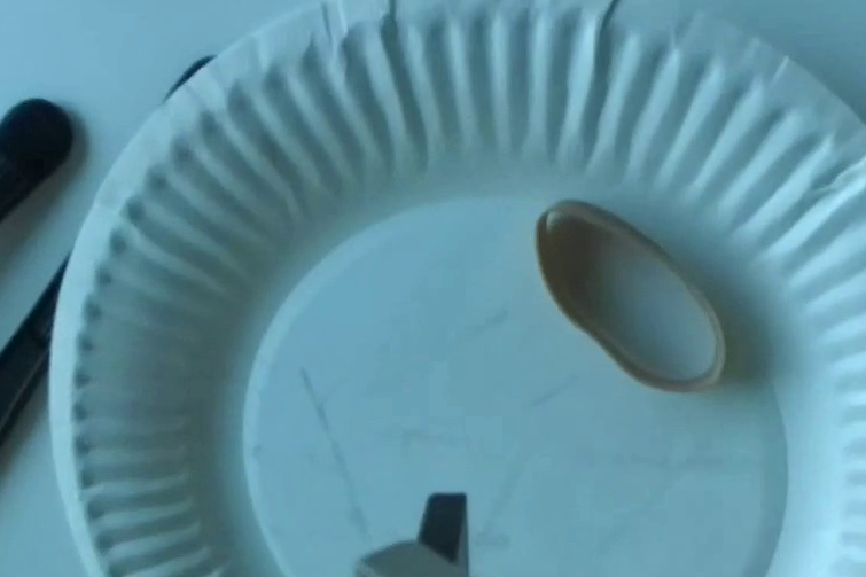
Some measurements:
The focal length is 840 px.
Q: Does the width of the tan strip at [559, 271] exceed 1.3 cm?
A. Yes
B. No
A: A
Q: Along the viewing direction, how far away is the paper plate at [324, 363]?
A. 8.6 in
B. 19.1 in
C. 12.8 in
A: A
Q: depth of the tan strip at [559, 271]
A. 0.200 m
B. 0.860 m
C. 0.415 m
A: A
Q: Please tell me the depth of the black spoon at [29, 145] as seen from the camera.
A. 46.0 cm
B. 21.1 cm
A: B
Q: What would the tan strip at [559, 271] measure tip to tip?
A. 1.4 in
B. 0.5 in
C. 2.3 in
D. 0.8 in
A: C
